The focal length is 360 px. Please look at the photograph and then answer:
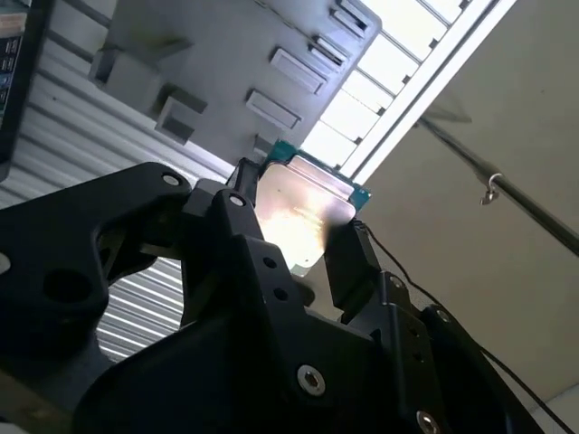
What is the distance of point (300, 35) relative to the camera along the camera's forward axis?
34.2cm

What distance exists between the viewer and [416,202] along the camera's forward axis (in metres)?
1.419

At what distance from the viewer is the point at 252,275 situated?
0.078 meters

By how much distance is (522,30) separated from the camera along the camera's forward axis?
110.5 cm

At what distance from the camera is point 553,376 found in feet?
6.817

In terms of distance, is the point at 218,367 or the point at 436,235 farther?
the point at 436,235

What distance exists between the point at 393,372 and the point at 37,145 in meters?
0.458

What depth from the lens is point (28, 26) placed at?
32.0 centimetres

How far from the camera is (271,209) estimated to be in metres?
0.144

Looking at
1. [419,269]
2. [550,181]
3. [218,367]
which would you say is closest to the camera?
[218,367]

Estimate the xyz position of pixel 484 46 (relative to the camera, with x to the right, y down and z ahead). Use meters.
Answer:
(0.621, -0.540, 1.124)

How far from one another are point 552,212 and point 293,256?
1.695 m

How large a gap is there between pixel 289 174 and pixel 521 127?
1.438 meters

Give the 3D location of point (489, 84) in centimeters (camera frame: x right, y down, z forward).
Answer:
(67.3, -44.2, 118.7)

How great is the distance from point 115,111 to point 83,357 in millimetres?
381

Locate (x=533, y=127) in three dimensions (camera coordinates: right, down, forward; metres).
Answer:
(0.876, -0.320, 1.268)

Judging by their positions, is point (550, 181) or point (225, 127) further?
point (550, 181)

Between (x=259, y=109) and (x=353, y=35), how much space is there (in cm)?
11.5

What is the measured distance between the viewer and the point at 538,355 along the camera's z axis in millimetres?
1962

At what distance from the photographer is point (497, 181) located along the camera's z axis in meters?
0.518

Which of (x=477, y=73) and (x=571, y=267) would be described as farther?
(x=571, y=267)

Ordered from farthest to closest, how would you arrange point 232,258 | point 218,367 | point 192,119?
point 192,119, point 232,258, point 218,367

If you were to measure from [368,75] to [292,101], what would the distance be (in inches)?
3.27
